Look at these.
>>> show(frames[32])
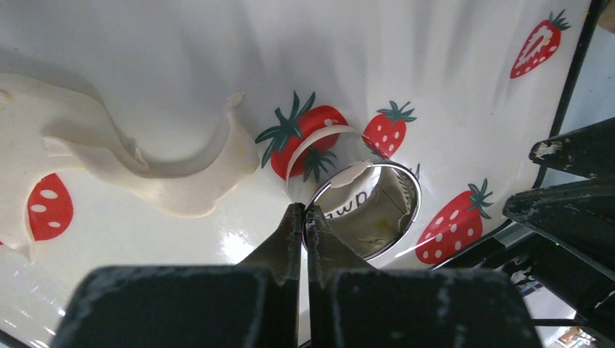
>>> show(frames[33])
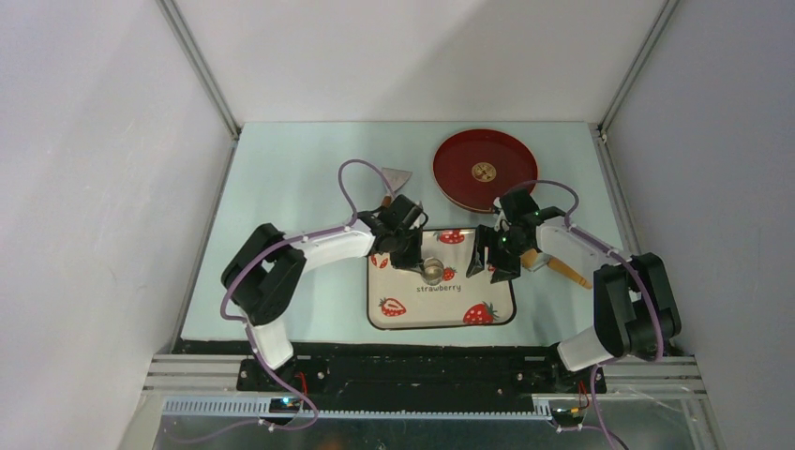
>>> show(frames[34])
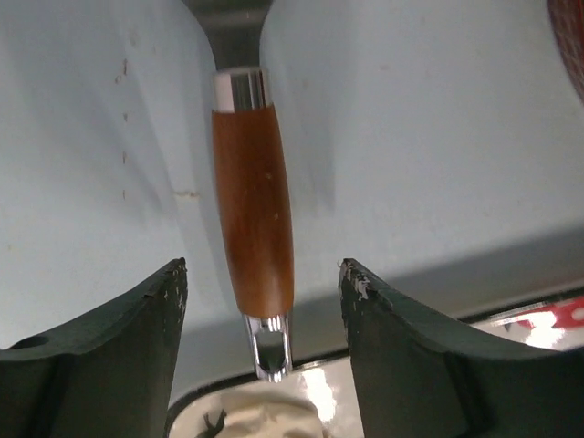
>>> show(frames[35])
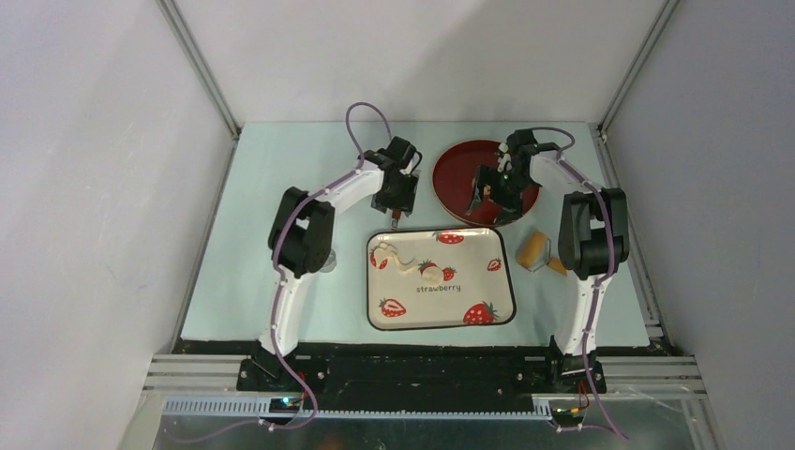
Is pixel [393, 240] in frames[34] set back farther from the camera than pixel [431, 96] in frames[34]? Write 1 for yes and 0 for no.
1
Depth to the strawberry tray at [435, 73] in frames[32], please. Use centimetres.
17.8
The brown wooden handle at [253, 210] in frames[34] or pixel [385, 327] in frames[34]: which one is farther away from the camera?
brown wooden handle at [253, 210] in frames[34]
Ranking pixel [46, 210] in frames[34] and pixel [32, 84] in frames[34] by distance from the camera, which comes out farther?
pixel [46, 210] in frames[34]
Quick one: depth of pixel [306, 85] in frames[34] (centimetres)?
13.5
